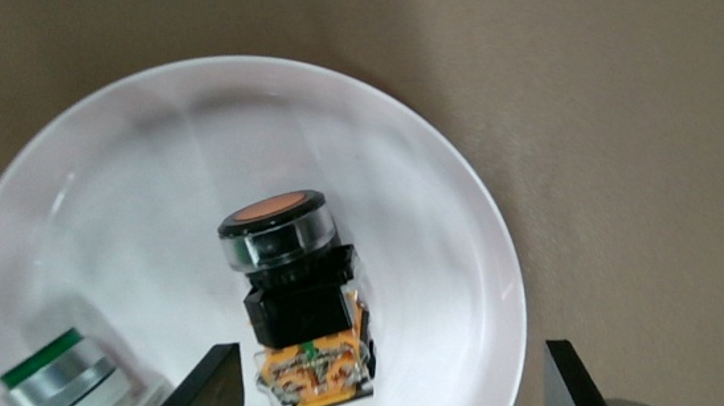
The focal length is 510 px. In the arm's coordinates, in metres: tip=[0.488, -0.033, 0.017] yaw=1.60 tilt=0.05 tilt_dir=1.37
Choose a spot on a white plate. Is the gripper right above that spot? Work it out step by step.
White plate: pixel (115, 199)
Spot straight below the gripper: (392, 320)
Error right in the image ~ -0.095 m
Error up in the image ~ 0.047 m
Image right, in the arm's axes = (cos(yaw), sin(yaw)) = (cos(1.60), sin(1.60)) = (-0.029, 1.000)
Image up, in the arm's axes = (-sin(yaw), cos(yaw)) = (-1.000, -0.029)
Move = error right * image right + error up * image up = -0.095 * (-0.029, 1.000) + 0.047 * (-1.000, -0.029) = (-0.044, -0.096) m
Goal = tip + move = (0.488, -0.033) + (-0.044, -0.096) = (0.444, -0.129) m
Length of the move = sqrt((-0.044)**2 + (-0.096)**2) = 0.106 m
Lined up (within 0.02 m)? 0.106 >= 0.02, so no
